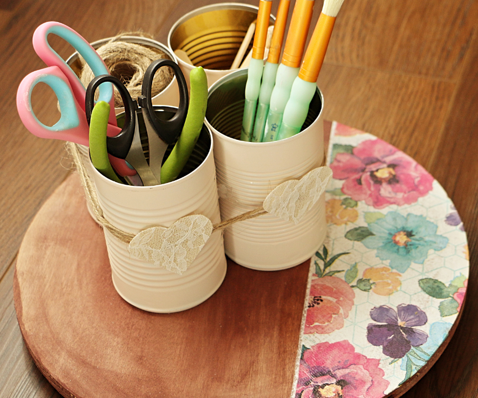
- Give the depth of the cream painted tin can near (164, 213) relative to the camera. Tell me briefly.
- I'd estimate 49.9cm.
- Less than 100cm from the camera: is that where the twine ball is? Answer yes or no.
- Yes
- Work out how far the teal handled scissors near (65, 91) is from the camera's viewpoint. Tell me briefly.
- That's 48.1cm.
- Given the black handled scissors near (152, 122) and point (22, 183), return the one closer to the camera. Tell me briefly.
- Going with the black handled scissors near (152, 122).
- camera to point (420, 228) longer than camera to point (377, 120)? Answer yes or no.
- No
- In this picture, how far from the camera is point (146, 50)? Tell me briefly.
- Roughly 57.2cm from the viewpoint.
